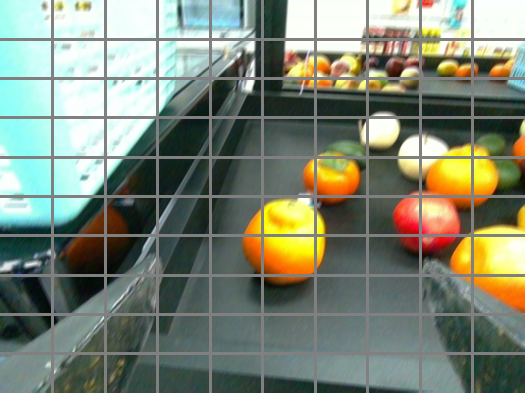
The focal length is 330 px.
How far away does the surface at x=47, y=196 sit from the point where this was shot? About 18.4 centimeters.
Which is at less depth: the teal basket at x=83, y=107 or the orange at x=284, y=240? The teal basket.
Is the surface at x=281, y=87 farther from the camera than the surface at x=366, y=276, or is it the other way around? The surface at x=281, y=87.
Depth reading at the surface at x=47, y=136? About 16.8 centimeters.
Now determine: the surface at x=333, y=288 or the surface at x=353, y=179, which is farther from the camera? The surface at x=353, y=179.
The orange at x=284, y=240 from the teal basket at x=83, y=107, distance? About 23.6 centimeters.
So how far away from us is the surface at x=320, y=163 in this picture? About 55.6 centimeters.
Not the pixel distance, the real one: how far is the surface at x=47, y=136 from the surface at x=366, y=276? About 37.4 centimeters.
